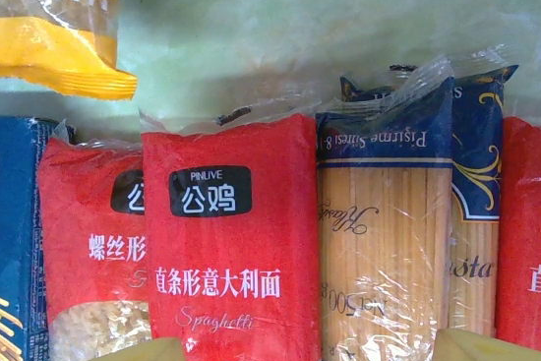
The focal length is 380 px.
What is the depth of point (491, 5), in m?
0.20
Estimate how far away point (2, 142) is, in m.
0.23
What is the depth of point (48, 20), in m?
0.15
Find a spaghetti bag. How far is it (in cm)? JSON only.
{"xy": [231, 198], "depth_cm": 15.9}
